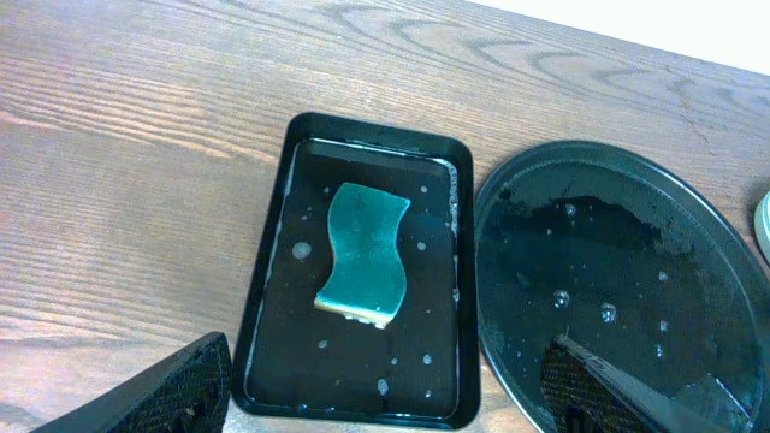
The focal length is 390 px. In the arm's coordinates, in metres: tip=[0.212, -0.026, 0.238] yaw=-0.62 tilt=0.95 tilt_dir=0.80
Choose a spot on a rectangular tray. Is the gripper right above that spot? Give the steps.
Rectangular tray: pixel (301, 379)
Going straight down, the gripper lands at: (321, 399)
Offset right in the image ≈ -0.016 m
Offset up in the image ≈ 0.014 m
Image right, in the arm's axes = (cos(yaw), sin(yaw)) = (cos(-0.62), sin(-0.62)) = (0.814, -0.581)
Image up, in the arm's axes = (-sin(yaw), cos(yaw)) = (0.581, 0.814)
Move = offset right × image right + offset up × image up = -0.016 × (0.814, -0.581) + 0.014 × (0.581, 0.814) = (-0.005, 0.021) m
New position = tip + move = (0.212, -0.026) + (-0.005, 0.021) = (0.207, -0.005) m
Length of the move = √((-0.005)² + 0.021²) = 0.022 m
Lined up (within 0.02 m)? 0.022 ≥ 0.02, so no
